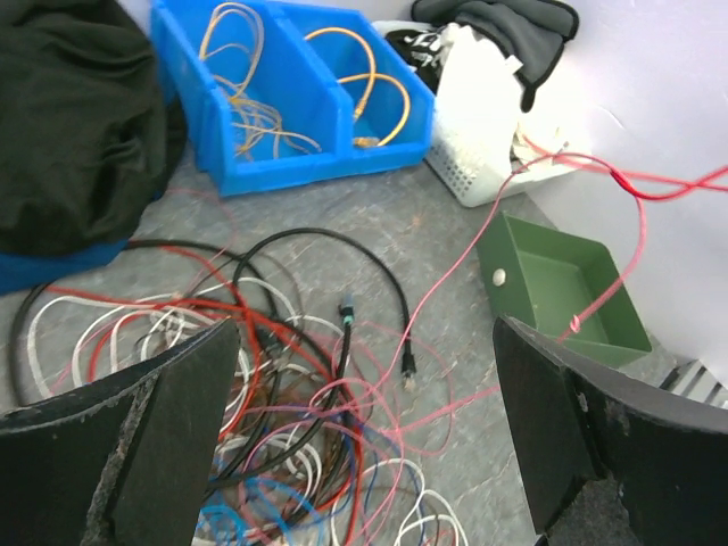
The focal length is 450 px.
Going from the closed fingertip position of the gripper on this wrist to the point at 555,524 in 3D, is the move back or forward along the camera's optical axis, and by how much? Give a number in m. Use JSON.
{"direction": "back", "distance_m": 0.049}

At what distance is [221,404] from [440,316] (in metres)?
0.421

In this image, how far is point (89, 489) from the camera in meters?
0.071

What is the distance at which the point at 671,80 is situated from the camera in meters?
0.613

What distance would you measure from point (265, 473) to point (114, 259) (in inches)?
9.48

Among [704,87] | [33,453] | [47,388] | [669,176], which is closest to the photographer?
[33,453]

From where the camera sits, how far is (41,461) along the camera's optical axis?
0.061 metres

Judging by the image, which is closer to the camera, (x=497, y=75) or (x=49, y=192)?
(x=49, y=192)

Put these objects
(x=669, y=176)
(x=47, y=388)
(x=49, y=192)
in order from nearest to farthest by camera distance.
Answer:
(x=49, y=192) → (x=47, y=388) → (x=669, y=176)

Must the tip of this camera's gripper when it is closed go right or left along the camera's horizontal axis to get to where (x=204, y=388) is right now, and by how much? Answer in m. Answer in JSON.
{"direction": "left", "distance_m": 0.043}

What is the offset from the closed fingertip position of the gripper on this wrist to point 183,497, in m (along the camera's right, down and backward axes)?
(-0.043, 0.035, 0.044)

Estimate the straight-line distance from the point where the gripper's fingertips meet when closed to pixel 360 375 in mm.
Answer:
308

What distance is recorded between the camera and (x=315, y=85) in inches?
20.83

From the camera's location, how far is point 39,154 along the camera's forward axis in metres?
0.305

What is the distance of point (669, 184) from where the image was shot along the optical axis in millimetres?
649

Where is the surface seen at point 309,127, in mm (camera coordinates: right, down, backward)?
(-76, -185, -560)

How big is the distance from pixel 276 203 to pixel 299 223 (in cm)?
3.7

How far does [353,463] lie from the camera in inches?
15.05

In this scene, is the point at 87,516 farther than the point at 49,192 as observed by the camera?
No

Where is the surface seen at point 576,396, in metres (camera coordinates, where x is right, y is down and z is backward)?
(0.042, 0.025, -0.089)

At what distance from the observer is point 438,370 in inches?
19.17

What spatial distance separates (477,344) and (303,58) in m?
0.401

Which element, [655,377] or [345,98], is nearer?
[345,98]

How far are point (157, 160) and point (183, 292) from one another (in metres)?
0.123

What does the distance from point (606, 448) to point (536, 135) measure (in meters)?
0.674

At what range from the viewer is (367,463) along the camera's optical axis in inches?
15.63

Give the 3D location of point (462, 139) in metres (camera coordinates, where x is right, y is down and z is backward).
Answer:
(0.131, -0.193, -0.633)
